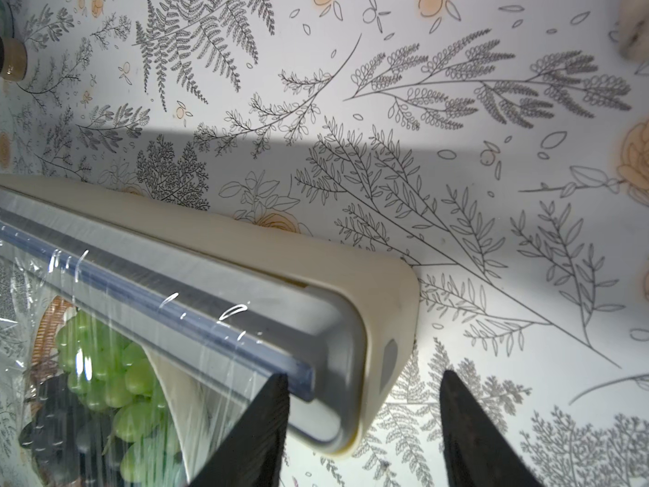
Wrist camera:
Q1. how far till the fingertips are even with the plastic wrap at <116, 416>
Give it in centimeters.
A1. Approximately 5.3 cm.

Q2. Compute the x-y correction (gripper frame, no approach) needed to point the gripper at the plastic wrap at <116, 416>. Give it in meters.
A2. Left: 0.150 m, then down: 0.100 m.

